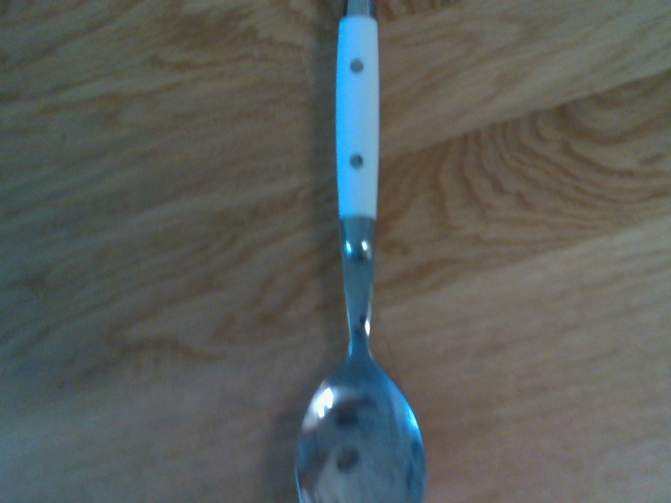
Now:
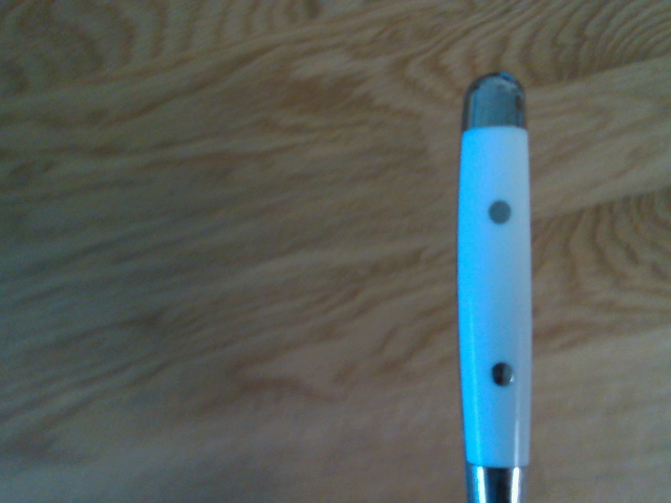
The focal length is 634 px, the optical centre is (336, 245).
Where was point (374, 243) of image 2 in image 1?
[255, 189]
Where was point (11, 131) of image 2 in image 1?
out of view
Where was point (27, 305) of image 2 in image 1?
out of view
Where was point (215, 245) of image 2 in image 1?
[101, 199]
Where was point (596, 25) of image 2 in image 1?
out of view
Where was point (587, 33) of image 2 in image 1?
out of view
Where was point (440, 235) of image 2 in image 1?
[318, 178]
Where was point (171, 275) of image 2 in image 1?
[60, 229]
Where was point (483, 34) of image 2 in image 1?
out of view
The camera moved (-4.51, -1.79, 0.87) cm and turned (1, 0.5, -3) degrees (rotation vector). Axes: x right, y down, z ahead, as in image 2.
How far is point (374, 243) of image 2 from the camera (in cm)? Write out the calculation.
In image 1: (255, 189)
Lens distortion: small
With the camera's turn undone = (255, 189) rotated by (-1, -0.5, 3) degrees = (252, 196)
Parallax in x = 252 − 374 = -122 px
Pixels from centre = 252 − 336 = -84 px
Depth = (focal length × move right − pixels from centre × move ahead) ÷ parallax = (634 × (-4.51) − (-84) × 0.87) ÷ (-122) = (-2859.34 − (-73.08)) ÷ (-122) = -2786.26 ÷ (-122) = 22.8 cm
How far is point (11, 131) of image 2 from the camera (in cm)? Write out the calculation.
In image 1: out of view, so can't triangulate
Estimated depth ≈ 23.9 cm
